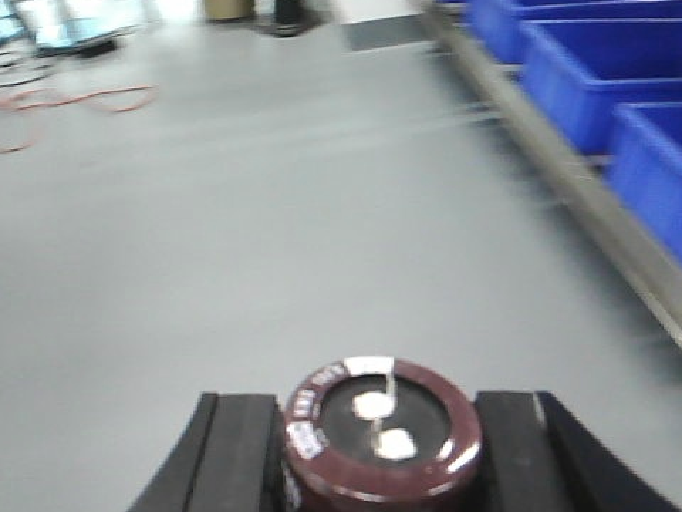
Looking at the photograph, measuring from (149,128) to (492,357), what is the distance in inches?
57.56

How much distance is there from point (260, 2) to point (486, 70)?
1.615 m

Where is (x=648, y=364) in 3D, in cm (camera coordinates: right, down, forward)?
(64.2, 22.8, 142.9)

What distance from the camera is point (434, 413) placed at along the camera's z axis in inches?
4.76

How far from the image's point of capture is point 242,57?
2.761 m

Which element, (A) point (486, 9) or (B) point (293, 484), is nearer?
(B) point (293, 484)

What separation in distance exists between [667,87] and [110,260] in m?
1.382

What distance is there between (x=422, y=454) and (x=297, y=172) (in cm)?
200.7

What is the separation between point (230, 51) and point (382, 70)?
653mm

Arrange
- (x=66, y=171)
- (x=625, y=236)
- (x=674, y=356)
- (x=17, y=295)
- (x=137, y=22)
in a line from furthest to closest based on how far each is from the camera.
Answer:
(x=137, y=22) > (x=66, y=171) > (x=17, y=295) > (x=674, y=356) > (x=625, y=236)

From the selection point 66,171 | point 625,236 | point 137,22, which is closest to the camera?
point 625,236

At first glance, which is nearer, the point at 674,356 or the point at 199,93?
the point at 674,356

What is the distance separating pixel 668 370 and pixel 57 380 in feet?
4.227

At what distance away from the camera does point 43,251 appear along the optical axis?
189.8cm

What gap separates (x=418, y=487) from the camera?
0.110 metres

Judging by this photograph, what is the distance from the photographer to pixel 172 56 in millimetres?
2822

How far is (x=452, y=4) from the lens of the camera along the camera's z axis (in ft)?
6.923

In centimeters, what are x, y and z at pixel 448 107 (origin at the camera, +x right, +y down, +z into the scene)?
(36.3, -50.1, 233.0)

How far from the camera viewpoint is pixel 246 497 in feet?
0.333

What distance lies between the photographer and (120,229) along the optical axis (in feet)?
6.373

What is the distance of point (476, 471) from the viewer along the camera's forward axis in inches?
4.42

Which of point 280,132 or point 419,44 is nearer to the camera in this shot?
point 280,132

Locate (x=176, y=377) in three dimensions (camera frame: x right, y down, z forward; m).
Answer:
(-0.349, 0.261, 1.511)
